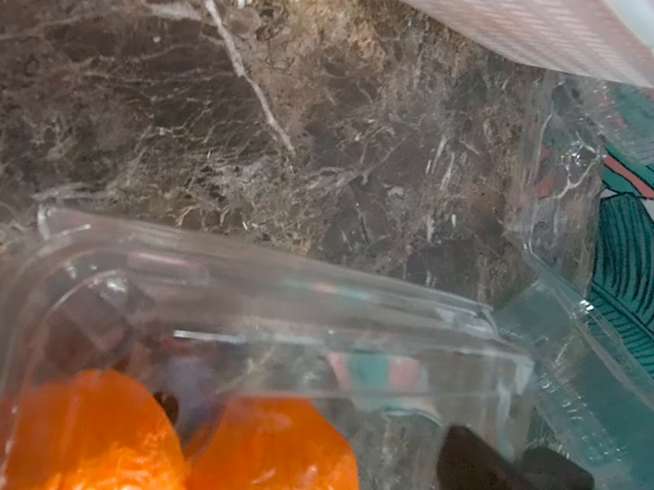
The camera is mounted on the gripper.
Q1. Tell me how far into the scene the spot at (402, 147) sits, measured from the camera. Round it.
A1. Depth: 27 centimeters.

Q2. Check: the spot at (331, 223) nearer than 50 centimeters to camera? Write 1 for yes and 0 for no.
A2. 1

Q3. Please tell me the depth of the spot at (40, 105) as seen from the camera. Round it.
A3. It's 11 centimeters away.

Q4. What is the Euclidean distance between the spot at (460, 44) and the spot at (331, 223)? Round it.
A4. About 15 centimeters.

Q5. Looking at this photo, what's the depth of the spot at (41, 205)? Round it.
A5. About 12 centimeters from the camera.

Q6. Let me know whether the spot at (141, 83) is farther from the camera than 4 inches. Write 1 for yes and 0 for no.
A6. 1

